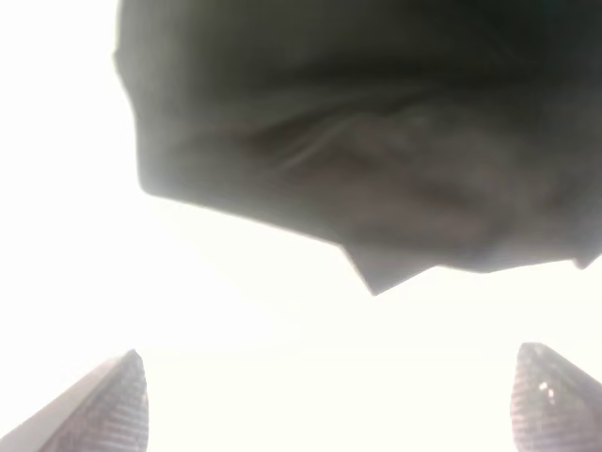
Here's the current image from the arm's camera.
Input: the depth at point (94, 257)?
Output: Somewhere near 0.198 m.
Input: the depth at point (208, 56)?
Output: Somewhere near 0.194 m.
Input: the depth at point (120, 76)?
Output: Somewhere near 0.196 m.
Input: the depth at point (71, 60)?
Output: Somewhere near 0.197 m.
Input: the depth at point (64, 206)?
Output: Somewhere near 0.198 m.
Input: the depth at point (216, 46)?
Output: Somewhere near 0.193 m.
